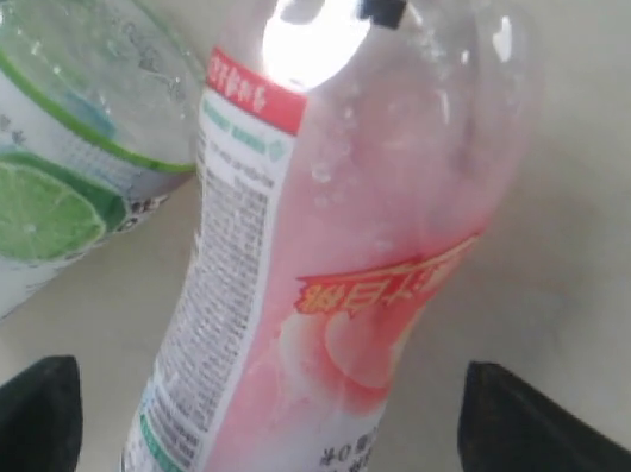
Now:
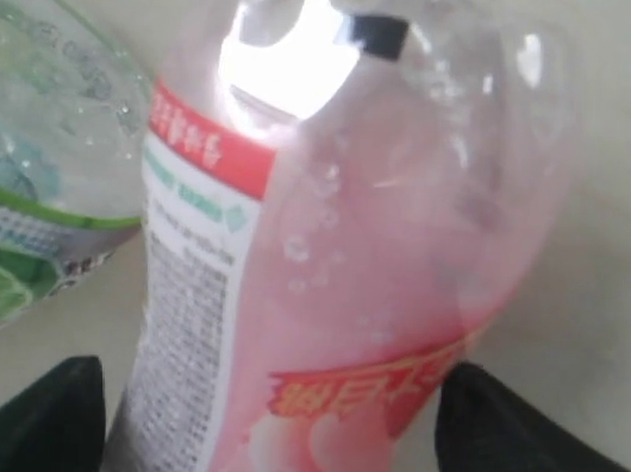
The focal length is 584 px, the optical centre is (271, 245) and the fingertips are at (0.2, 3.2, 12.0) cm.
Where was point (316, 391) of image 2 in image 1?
[332, 292]
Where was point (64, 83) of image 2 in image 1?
[128, 57]
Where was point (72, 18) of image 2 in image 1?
[132, 3]
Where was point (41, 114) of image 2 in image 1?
[114, 79]
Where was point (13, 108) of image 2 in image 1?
[97, 73]
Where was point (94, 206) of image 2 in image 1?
[158, 153]
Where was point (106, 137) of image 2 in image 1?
[162, 101]
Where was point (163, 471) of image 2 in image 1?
[209, 366]
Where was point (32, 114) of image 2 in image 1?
[109, 79]
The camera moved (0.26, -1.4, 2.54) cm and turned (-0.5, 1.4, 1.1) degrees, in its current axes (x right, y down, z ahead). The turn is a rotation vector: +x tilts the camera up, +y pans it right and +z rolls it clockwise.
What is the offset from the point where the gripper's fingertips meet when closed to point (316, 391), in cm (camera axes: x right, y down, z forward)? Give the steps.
Same point in image 1: (332, 292)
Lens distortion: small
Without the rotation = (332, 292) rotated by (0.5, -1.4, -1.1) degrees = (318, 286)
Parallax in y = 286 - 391 = -105 px
Pixels from centre = 286 - 245 = 41 px
Depth = (focal length × move down - pixels from centre × move ahead) / parallax = (584 × (-1.4) - 41 × 2.54) / (-105) = (-817.6 - 104.14) / (-105) = -921.74 / (-105) = 8.8 cm
Right of the camera = (x - centre x) × depth / focal length = (316 - 271) × 8.8 / 584 = 0.7 cm
Down from the camera = (y - centre y) × depth / focal length = (391 - 245) × 8.8 / 584 = 2.2 cm
From the fingertips = (right, down, depth) - fingertips = (0.7, 2.2, 8.8) - (0.2, 3.2, 12.0) = (0.5, -1.0, -3.2) cm
If I closed now, would that point be between the fingertips? no
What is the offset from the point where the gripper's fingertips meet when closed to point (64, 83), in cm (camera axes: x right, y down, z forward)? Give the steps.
Same point in image 1: (128, 57)
Lens distortion: small
Without the rotation = (128, 57) rotated by (0.5, -1.4, -1.1) degrees = (109, 53)
Parallax in x = 109 - 64 = 45 px
Pixels from centre = 109 - 271 = -162 px
Depth = (focal length × move right - pixels from centre × move ahead) / parallax = (584 × 0.26 - (-162) × 2.54) / 45 = (151.84 - (-411.48)) / 45 = 563.32 / 45 = 12.5 cm
Right of the camera = (x - centre x) × depth / focal length = (64 - 271) × 12.5 / 584 = -4.4 cm
Down from the camera = (y - centre y) × depth / focal length = (83 - 245) × 12.5 / 584 = -3.5 cm
From the fingertips = (right, down, depth) - fingertips = (-4.4, -3.5, 12.5) - (0.2, 3.2, 12.0) = (-4.6, -6.7, 0.5) cm
If I closed now, would that point be between the fingertips? no
